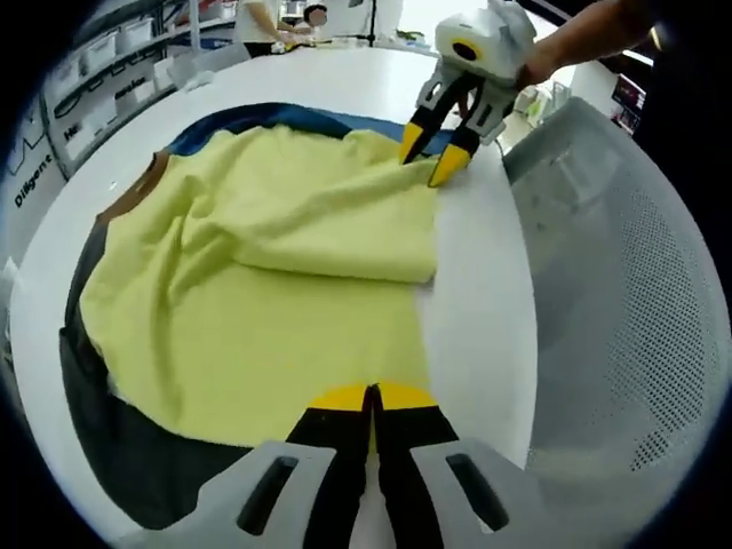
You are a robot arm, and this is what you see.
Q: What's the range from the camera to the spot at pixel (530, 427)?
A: 11.3 centimeters
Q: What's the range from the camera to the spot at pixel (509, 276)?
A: 17.5 centimeters
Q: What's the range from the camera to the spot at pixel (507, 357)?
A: 13.9 centimeters
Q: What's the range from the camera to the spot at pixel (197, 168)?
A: 19.8 centimeters
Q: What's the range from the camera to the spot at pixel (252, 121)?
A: 25.6 centimeters
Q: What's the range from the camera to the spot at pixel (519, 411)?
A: 12.0 centimeters
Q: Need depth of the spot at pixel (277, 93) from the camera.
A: 36.8 centimeters
